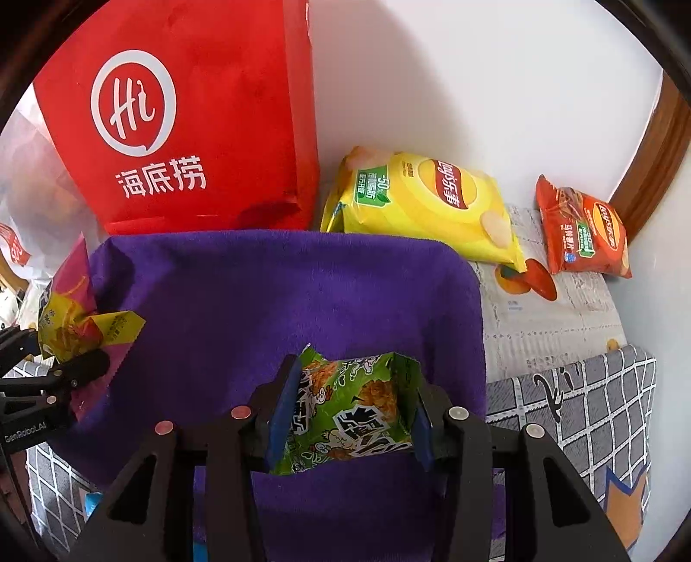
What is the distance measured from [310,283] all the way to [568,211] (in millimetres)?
296

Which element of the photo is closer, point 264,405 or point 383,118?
point 264,405

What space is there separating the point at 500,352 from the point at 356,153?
21.7cm

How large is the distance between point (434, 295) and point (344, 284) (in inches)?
2.63

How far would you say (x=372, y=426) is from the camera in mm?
88

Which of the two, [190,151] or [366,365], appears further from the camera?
[190,151]

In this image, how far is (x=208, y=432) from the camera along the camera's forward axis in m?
0.07

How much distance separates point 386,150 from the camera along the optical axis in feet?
0.78

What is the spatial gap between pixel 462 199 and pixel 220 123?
0.654 feet

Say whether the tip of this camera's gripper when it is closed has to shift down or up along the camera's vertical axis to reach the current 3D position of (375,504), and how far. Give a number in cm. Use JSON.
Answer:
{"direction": "down", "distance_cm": 8.6}

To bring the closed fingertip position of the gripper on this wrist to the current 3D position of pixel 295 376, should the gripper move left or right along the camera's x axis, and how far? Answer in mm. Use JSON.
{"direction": "left", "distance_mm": 22}

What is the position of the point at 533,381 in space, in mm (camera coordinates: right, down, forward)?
(139, 66, 160)

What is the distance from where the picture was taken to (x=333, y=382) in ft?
0.31

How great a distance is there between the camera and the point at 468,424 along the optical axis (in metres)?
0.07

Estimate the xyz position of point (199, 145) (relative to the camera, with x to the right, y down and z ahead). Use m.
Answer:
(-0.095, -0.093, 0.128)

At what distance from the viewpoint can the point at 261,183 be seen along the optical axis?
0.516ft

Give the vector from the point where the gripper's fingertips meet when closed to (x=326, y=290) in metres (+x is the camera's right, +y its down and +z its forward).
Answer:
(-0.019, -0.039, 0.068)

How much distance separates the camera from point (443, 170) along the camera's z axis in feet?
0.73

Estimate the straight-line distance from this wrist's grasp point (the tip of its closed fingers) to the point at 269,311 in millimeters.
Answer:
87

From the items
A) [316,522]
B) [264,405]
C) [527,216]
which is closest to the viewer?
[264,405]

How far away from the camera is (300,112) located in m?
0.14

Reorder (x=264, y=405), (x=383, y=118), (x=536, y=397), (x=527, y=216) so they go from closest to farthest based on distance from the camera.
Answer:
(x=264, y=405)
(x=536, y=397)
(x=383, y=118)
(x=527, y=216)

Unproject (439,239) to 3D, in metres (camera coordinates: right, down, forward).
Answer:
(0.071, -0.044, 0.201)

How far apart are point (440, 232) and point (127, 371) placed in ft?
0.92

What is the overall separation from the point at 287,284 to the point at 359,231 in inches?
2.69

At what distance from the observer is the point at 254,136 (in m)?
0.13
